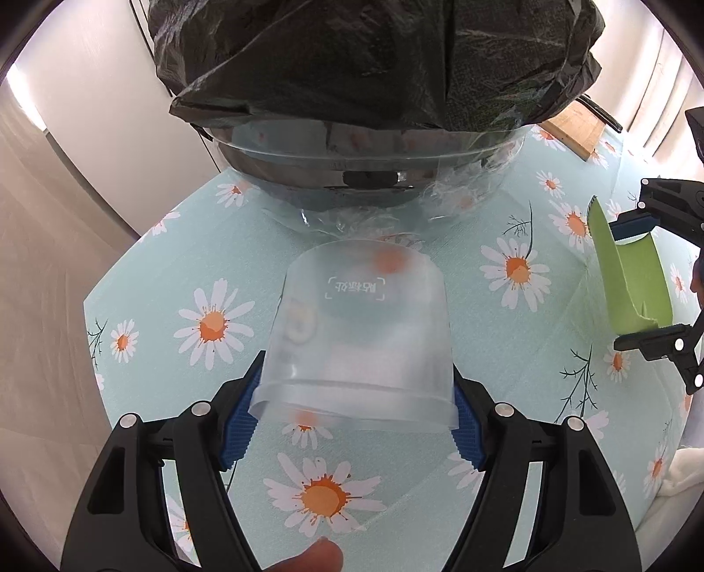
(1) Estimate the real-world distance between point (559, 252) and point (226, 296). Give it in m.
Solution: Straight line: 0.267 meters.
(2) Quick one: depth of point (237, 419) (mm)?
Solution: Approximately 73 millimeters.
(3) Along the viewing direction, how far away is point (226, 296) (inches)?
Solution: Its depth is about 7.1 inches.
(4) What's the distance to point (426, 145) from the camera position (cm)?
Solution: Roughly 9.0 centimeters from the viewpoint.
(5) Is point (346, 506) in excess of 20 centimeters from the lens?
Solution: No.
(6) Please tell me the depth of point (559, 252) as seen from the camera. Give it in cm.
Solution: Maybe 17.8 centimeters.
